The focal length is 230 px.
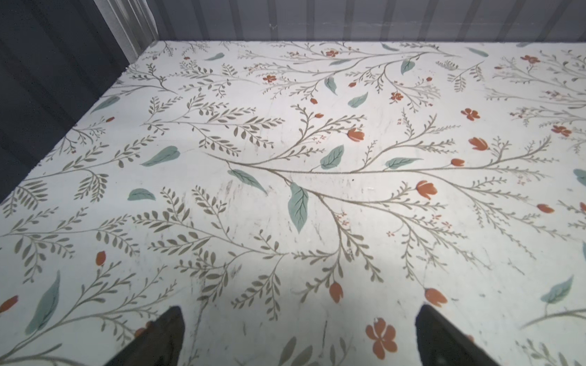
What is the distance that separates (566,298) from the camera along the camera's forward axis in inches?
5.07

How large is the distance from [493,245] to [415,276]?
58 mm

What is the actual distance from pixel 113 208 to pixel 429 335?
212 mm

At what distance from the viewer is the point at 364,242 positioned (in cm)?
15.5

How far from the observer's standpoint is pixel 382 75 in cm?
26.9

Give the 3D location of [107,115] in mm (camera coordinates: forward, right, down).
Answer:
(252, -194, -66)

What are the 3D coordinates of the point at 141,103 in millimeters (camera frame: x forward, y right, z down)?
(260, -164, -80)

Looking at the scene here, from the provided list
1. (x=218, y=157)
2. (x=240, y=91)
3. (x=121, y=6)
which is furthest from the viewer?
(x=121, y=6)

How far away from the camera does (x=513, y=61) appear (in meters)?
0.274

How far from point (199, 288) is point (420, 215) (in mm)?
154

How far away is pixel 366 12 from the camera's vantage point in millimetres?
339

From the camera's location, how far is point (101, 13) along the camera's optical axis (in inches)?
13.14

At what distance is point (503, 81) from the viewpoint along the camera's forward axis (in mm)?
252

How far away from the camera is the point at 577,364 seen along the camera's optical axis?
0.368 feet

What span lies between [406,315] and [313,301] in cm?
5.2

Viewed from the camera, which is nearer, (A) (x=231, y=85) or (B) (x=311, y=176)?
(B) (x=311, y=176)

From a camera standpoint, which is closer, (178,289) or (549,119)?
(178,289)

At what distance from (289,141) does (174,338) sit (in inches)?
6.29

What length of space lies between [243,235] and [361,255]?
0.262 ft

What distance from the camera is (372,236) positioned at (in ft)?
0.517

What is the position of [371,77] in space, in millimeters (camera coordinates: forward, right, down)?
(269, 91, -113)

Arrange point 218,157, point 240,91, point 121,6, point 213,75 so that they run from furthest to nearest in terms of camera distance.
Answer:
point 121,6, point 213,75, point 240,91, point 218,157
